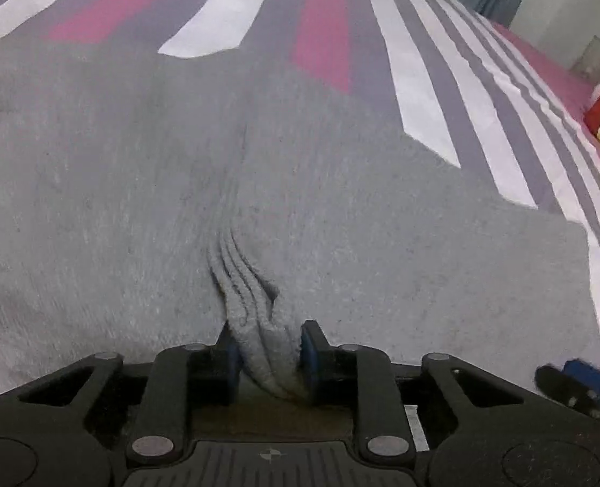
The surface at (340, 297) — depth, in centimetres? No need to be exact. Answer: 18 centimetres
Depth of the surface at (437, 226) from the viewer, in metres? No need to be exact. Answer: 0.23 metres
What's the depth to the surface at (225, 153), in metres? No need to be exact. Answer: 0.21 metres
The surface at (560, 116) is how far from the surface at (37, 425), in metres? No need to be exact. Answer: 0.80 metres
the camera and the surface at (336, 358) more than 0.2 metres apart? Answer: no
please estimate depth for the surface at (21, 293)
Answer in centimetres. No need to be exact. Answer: 13 centimetres
